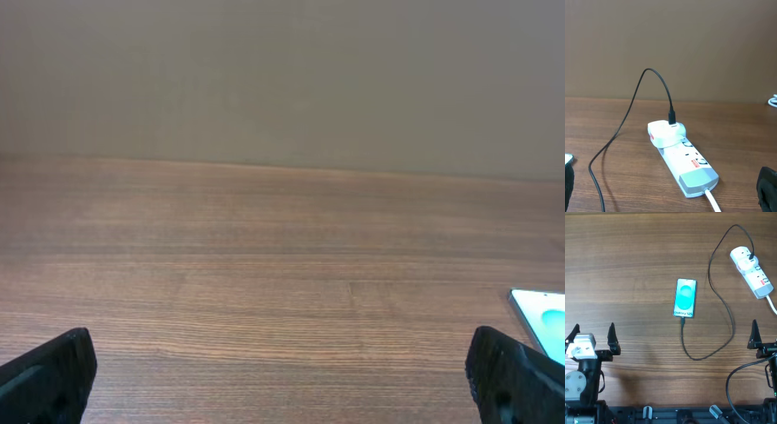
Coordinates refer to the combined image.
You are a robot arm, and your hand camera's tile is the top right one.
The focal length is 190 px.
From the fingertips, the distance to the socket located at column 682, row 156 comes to 26.8 centimeters.
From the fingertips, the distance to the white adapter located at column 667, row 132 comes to 27.4 centimeters.
